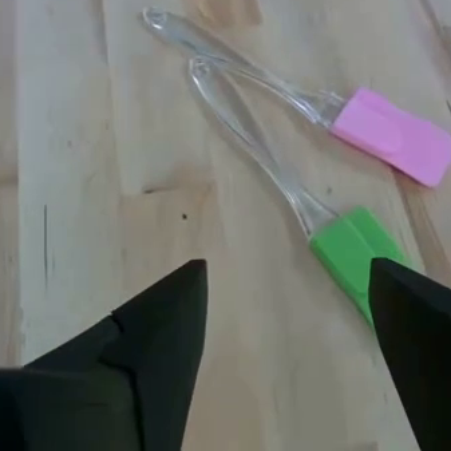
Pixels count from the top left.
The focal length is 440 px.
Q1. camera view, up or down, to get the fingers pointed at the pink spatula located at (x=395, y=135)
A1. up

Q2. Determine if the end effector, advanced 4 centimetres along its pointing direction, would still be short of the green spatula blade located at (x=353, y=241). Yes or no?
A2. yes

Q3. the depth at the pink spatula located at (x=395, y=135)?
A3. 22.0 centimetres

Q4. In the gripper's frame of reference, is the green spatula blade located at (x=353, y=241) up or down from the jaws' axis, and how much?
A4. down 2.8 centimetres

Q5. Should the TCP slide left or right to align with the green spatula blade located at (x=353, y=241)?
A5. right

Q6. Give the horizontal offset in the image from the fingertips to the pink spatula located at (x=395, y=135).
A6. right 5.9 centimetres

